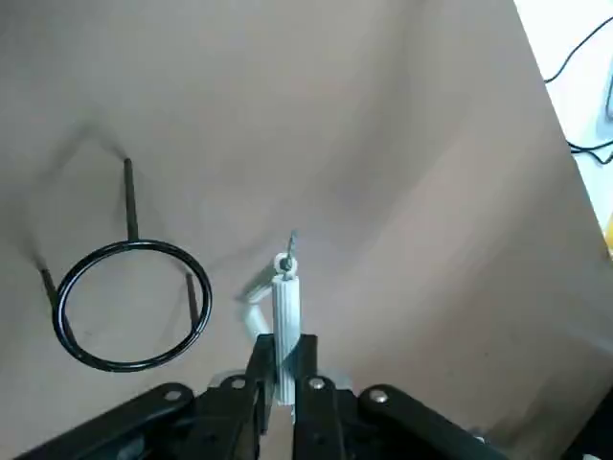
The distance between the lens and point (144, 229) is 31.6 centimetres.
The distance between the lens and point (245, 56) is 31.0 centimetres.
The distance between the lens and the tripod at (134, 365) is 22.0 centimetres.
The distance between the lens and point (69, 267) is 29.8 centimetres.
